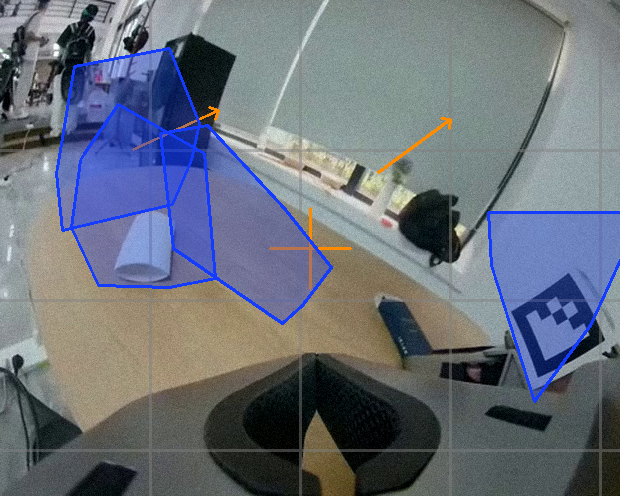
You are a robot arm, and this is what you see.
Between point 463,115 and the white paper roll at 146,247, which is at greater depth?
The more distant is point 463,115.
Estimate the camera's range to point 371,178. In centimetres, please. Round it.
Depth: 134 cm.
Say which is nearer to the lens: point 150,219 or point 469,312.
The closer one is point 150,219.
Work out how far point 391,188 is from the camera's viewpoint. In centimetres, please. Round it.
110 cm.
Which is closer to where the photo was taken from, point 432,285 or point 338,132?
The nearer one is point 432,285.
